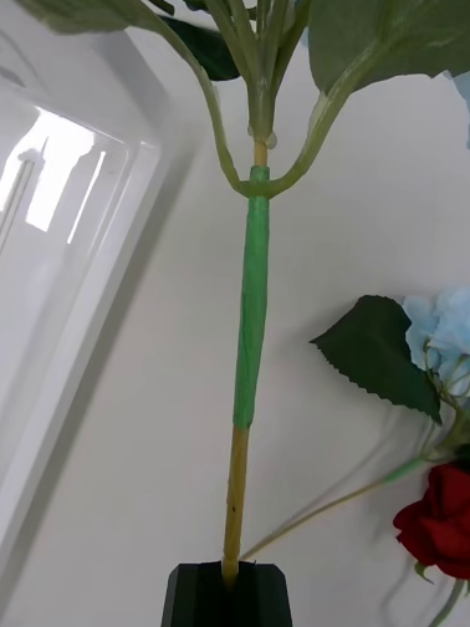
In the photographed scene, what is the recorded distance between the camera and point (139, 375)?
31.5cm

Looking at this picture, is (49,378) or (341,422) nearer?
(49,378)

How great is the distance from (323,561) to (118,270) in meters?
0.251

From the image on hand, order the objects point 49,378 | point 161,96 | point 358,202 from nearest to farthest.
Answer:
point 161,96
point 49,378
point 358,202

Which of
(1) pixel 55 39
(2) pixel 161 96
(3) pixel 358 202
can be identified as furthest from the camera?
(3) pixel 358 202

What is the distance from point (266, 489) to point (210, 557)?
0.064 metres

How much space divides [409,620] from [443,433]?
0.489 ft

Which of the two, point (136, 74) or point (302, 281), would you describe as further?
point (302, 281)

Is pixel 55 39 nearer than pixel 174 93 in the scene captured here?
Yes

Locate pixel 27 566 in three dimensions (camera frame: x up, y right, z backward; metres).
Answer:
(-0.175, -0.143, -0.325)

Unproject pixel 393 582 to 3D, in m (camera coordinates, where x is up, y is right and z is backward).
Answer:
(-0.200, 0.117, -0.351)

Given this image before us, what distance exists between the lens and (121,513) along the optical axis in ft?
1.069

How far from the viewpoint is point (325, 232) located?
1.034 ft

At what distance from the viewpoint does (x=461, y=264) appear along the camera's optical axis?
326mm

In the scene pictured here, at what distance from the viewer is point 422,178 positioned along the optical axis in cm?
31.6

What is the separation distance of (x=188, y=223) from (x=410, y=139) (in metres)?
0.150

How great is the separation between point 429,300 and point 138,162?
20.5 centimetres

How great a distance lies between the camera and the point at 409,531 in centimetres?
32.6

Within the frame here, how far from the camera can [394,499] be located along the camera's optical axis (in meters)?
0.343

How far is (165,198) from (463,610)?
37.2cm

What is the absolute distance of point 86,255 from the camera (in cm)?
29.0

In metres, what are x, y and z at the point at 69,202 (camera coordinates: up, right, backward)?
(0.065, -0.098, -0.288)

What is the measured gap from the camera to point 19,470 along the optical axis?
0.274m
